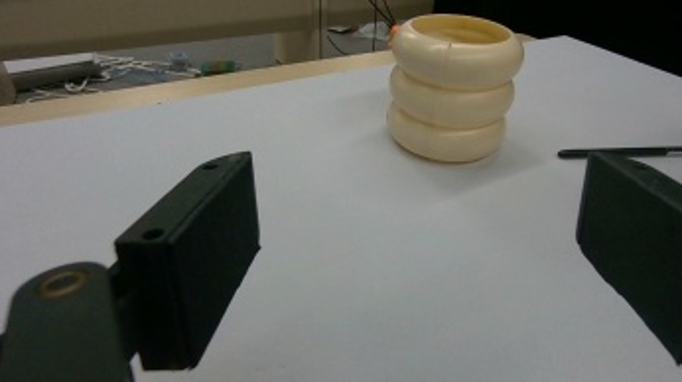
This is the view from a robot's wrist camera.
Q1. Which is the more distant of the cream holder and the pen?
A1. The pen.

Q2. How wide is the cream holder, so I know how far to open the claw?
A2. Approx. 9.6 centimetres.

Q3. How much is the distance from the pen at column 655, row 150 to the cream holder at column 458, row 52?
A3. Approx. 21.8 centimetres.

